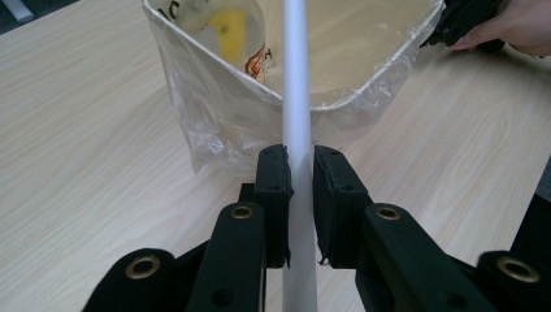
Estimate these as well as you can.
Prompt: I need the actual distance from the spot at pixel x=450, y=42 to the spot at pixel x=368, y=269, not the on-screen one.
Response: It's about 335 mm.

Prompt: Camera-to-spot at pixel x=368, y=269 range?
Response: The camera is 73 mm from the spot at pixel x=368, y=269.

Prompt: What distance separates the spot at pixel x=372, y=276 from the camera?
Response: 71 mm or so.

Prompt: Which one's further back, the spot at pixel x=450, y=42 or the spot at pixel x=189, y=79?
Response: The spot at pixel x=450, y=42 is the more distant one.

